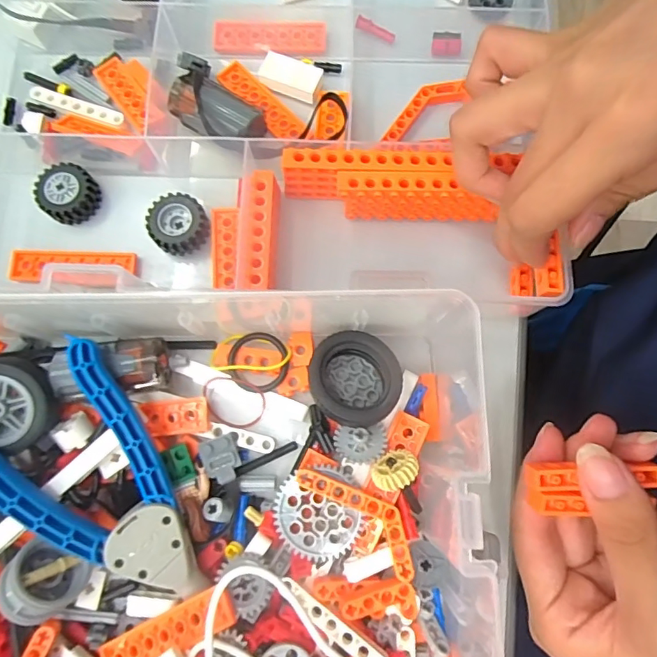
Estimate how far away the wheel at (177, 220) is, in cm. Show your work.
Opposite edges: (145, 224), (210, 224)
Actual size ≈ 3.4 cm
Size in the image = 210 - 145 = 65 px
Focal length ≈ 490 px
Distance = focal length × actual size / size in the image = 490 × 3.4 / 65 = 25.6 cm
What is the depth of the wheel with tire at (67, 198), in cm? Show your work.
Opposite edges: (33, 194), (102, 194)
Actual size ≈ 3.7 cm
Size in the image = 102 - 33 = 69 px
Distance = focal length × actual size / size in the image = 490 × 3.7 / 69 = 26.3 cm
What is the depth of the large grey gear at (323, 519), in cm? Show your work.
Opposite edges: (273, 502), (352, 547)
Actual size ≈ 4.0 cm
Size in the image = √((352 - 273)² + (547 - 502)²) = 91 px
Distance = focal length × actual size / size in the image = 490 × 4.0 / 91 = 21.5 cm
